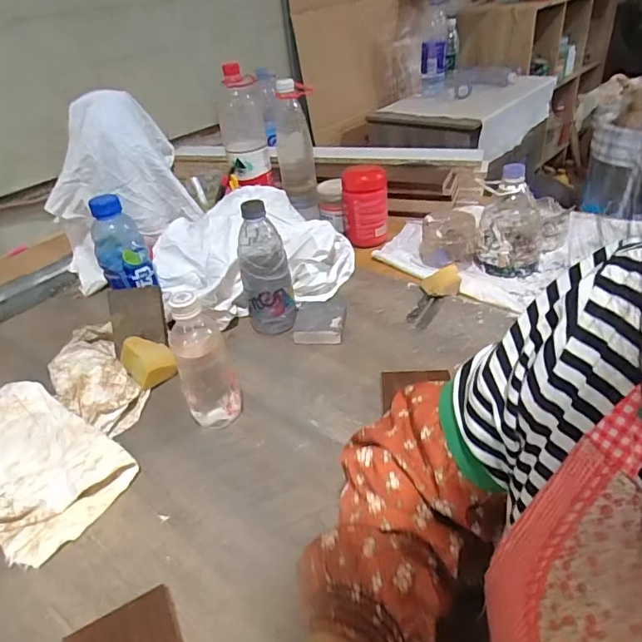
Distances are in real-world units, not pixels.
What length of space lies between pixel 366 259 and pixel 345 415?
404 millimetres

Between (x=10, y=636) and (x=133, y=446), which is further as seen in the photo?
(x=133, y=446)

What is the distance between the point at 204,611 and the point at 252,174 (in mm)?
783

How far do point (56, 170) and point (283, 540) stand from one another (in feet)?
2.90

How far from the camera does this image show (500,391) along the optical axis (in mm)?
295

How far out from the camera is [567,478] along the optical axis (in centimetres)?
24.5

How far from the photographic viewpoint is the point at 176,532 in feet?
1.54

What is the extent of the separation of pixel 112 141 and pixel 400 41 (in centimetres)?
175.4

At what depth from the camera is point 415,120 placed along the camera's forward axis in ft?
5.16

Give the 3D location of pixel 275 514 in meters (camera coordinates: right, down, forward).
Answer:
(-0.045, 0.190, 0.478)

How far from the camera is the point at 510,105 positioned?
1.65 m

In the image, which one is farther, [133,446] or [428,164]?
[428,164]

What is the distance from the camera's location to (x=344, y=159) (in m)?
1.13

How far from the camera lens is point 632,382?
230mm

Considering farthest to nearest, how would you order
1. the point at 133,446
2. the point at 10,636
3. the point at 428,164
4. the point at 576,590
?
the point at 428,164, the point at 133,446, the point at 10,636, the point at 576,590

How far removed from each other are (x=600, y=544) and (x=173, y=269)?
2.203 feet

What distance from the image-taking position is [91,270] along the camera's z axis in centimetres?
81.7

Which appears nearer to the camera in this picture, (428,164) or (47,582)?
(47,582)

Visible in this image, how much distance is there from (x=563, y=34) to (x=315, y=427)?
258.8 centimetres

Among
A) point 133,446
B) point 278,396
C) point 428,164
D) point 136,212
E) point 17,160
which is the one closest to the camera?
point 133,446

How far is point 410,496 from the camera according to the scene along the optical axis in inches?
13.32

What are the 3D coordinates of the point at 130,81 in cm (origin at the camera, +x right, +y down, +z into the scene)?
(-41.6, -52.2, 105.8)

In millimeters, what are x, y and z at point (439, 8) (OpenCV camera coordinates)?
(487, -1284, 1998)
